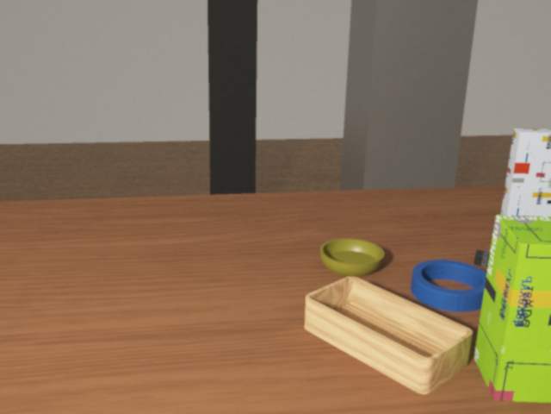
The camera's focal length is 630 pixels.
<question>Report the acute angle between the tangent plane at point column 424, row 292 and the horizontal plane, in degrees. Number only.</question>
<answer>90</answer>
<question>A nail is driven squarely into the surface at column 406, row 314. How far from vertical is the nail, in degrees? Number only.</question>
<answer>90</answer>
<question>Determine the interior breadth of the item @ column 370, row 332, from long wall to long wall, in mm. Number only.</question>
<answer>76</answer>
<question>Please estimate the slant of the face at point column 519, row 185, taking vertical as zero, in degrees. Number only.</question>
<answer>0</answer>
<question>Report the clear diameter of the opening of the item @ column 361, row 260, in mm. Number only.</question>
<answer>81</answer>
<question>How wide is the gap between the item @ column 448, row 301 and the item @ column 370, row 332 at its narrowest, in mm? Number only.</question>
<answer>71</answer>
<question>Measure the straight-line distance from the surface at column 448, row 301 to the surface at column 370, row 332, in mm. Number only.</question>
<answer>164</answer>
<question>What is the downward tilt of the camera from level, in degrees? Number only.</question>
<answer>20</answer>
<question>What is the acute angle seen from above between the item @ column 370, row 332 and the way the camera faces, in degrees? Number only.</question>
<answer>43</answer>
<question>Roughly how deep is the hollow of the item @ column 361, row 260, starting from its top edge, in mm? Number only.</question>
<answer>16</answer>
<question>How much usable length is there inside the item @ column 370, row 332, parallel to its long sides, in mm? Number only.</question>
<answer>161</answer>
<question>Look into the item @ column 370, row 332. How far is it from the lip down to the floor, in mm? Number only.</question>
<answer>35</answer>
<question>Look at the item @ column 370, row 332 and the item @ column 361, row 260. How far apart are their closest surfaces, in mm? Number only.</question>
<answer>70</answer>
